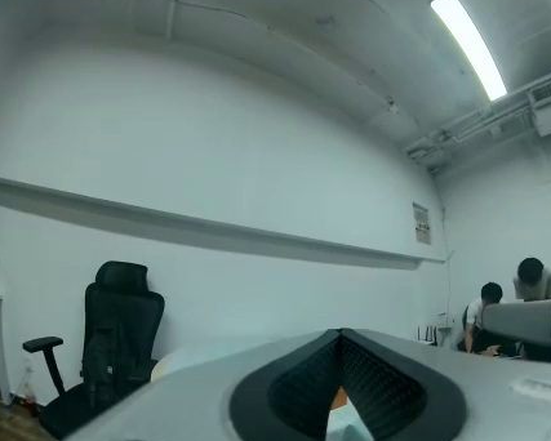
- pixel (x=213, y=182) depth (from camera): 4.4 ft.
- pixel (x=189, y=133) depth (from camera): 4.5 ft.
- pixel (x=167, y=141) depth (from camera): 4.3 ft.
